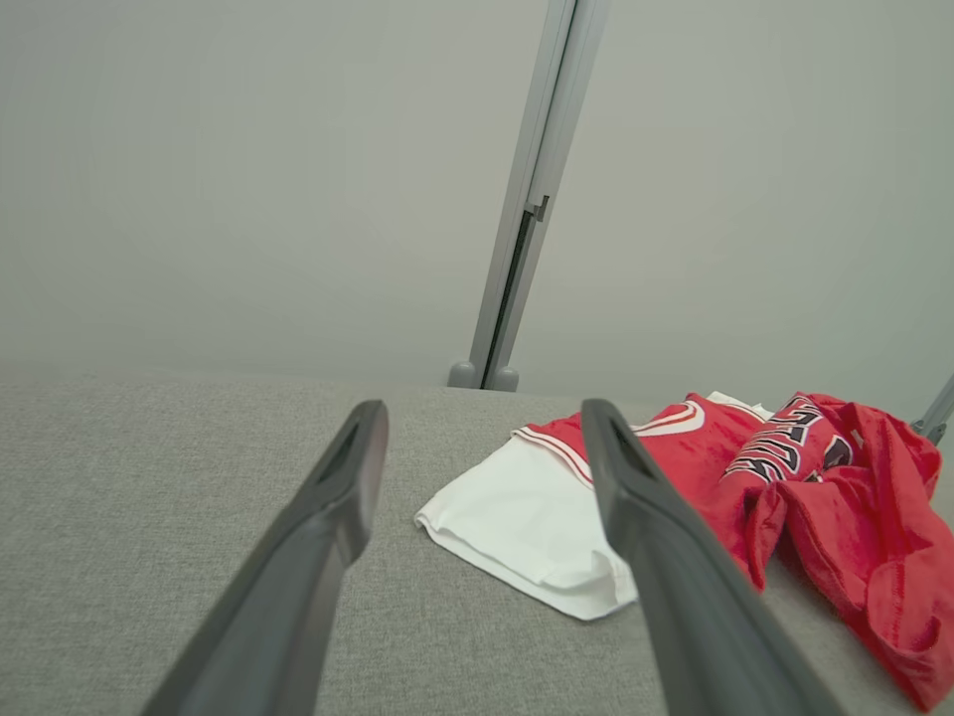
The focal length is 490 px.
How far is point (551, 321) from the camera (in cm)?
74.9
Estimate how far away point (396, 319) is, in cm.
69.3
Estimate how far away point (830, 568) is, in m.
0.259
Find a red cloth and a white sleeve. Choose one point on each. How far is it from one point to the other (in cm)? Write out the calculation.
Red cloth: pixel (864, 515), depth ~ 31.6 cm
White sleeve: pixel (510, 518), depth ~ 27.0 cm
Gap in the image plane ~ 23.6 cm
Depth gap = 31.6 - 27.0 = 4.6 cm
Distance = sqrt(gap in the image plane**2 + depth gap**2) = sqrt(23.6**2 + 4.6**2) = 24.0 cm
